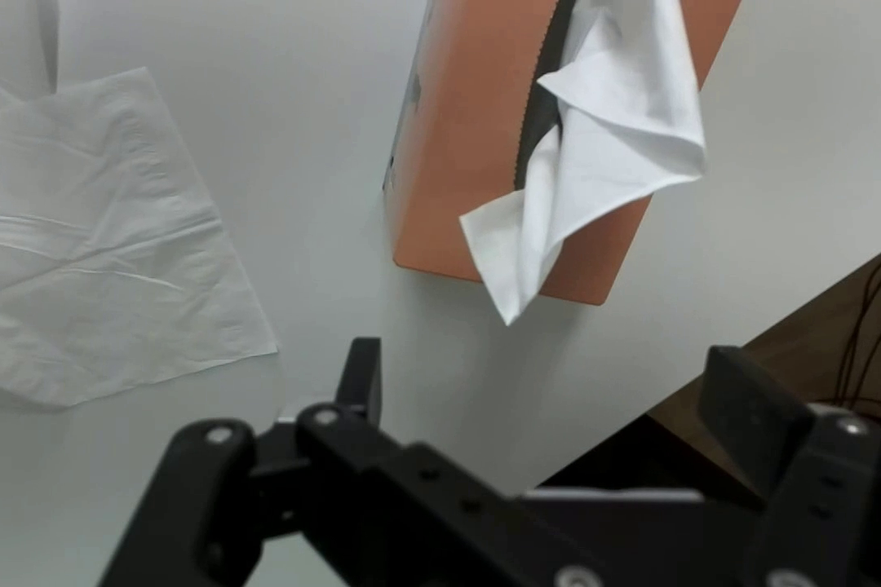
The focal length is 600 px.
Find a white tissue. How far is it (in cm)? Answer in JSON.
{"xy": [82, 300], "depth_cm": 40.8}
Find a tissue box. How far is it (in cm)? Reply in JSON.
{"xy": [467, 115], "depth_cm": 26.3}
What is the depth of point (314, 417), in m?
0.114
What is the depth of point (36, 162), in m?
0.361
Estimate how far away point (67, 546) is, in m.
0.516
